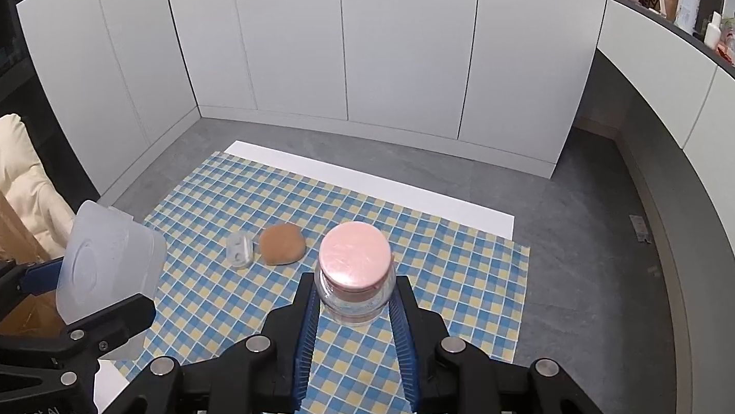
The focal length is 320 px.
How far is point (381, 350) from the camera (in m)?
0.327
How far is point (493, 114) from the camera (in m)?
1.086
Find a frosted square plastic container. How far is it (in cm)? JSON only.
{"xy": [115, 257], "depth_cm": 12.3}
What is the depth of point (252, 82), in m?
1.368
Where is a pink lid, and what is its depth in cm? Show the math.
Position in the image: (355, 255)
Edge pixels: (320, 244), (389, 267)
Apparent span = √((389 − 320)² + (267 − 244)²) = 73 px
Real span ≈ 2.1 cm
Depth = focal length × real span / apparent span = 320 × 2.1 / 73 = 9.2 cm
